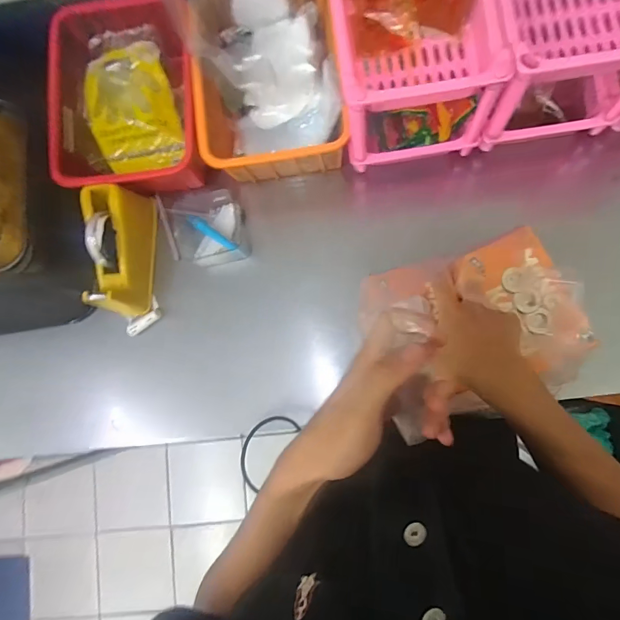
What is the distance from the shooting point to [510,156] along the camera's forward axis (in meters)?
0.643

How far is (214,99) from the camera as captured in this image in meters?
0.646

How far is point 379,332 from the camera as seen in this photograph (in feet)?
0.894

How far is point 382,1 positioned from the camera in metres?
0.516

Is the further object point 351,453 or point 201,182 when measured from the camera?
point 201,182

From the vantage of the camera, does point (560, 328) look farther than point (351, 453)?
Yes

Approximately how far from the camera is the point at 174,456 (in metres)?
1.555

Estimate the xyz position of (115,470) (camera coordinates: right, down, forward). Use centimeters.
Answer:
(-80.8, 68.4, 166.6)

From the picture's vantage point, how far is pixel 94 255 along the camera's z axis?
61.6 cm

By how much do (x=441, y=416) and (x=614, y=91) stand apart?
0.632 meters

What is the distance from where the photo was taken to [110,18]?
2.303 feet

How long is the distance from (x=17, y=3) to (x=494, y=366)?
0.907m

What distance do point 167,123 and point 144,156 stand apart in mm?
67

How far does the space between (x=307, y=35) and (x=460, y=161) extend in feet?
1.067

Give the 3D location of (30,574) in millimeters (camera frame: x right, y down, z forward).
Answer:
(-1201, 1159, 1733)

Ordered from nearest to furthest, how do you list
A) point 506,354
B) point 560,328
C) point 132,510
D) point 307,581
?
1. point 307,581
2. point 506,354
3. point 560,328
4. point 132,510

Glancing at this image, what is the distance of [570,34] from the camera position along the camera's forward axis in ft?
1.610

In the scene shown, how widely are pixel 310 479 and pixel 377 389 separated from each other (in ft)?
0.276

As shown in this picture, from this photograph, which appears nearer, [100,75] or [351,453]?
[351,453]

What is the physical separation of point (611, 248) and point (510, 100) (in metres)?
0.524

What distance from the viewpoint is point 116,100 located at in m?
0.656

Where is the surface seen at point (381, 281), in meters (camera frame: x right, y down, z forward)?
(0.097, -0.036, 0.499)

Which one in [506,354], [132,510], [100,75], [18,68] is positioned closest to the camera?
[506,354]
